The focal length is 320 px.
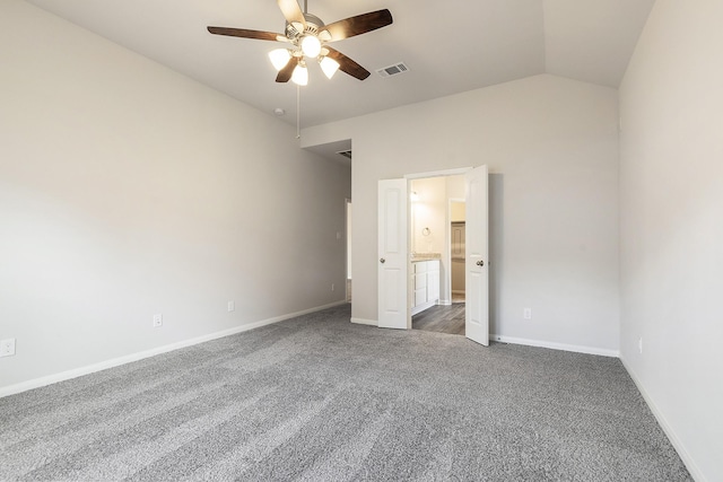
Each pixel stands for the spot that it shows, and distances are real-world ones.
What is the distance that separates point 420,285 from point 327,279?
1.72m

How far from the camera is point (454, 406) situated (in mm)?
2223

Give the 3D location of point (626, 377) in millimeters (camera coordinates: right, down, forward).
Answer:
(2225, 1148, 2723)

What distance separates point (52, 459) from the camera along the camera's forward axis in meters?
1.66

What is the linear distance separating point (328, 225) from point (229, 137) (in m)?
2.41

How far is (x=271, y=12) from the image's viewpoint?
8.73 ft

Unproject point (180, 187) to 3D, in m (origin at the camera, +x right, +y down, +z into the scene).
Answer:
(-2.03, -0.59, 3.62)

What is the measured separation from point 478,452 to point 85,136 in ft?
12.7

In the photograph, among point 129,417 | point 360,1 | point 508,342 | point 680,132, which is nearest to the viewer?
point 680,132

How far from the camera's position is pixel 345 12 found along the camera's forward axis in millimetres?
2666

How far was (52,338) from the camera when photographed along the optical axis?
2.66 meters

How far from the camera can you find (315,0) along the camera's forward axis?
254 centimetres

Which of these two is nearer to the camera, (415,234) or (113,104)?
(113,104)

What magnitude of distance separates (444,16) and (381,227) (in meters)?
2.55

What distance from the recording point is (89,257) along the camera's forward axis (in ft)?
9.46

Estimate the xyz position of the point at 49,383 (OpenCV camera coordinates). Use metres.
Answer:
(-2.52, 1.15, 2.62)

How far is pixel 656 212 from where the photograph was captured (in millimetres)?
2100

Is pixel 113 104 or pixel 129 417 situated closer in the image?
pixel 129 417

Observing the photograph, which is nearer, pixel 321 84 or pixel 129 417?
pixel 129 417

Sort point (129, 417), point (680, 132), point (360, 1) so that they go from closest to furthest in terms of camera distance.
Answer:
point (680, 132)
point (129, 417)
point (360, 1)

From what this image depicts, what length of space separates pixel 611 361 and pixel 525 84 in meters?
3.07

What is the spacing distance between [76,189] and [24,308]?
1.03m

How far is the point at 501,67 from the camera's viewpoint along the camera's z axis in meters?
3.49
